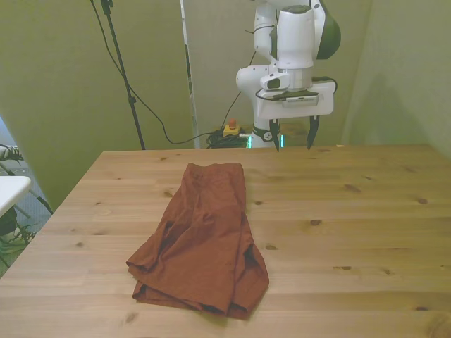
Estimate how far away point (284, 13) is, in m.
0.614
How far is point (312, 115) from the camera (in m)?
0.719
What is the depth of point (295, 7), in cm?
62.8
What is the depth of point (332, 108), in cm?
70.9
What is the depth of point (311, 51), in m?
0.635
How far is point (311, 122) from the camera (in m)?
0.734
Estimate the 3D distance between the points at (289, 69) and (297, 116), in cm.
12.6
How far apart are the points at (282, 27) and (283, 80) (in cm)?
11.3
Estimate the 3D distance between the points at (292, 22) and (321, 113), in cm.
23.4
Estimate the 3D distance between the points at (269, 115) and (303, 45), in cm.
18.1
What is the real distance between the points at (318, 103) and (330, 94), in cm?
3.4
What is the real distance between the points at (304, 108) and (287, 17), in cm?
21.6
